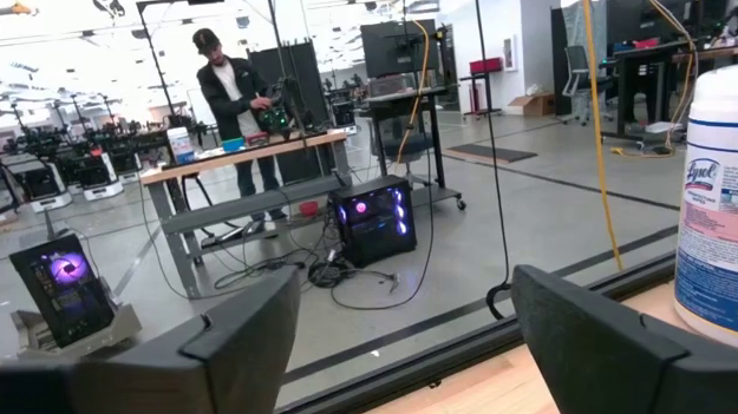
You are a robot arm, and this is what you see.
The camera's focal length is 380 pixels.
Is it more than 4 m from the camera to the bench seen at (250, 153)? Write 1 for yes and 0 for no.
0

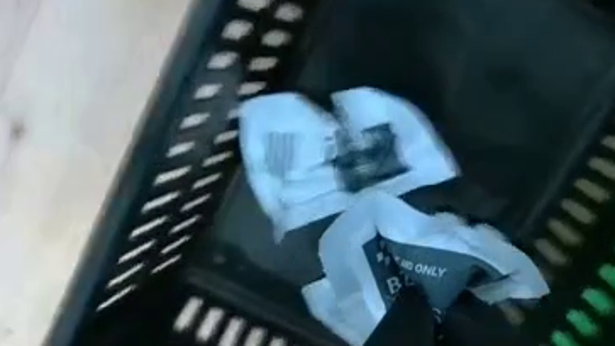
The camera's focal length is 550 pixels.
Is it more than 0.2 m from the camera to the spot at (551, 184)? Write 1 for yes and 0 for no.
0

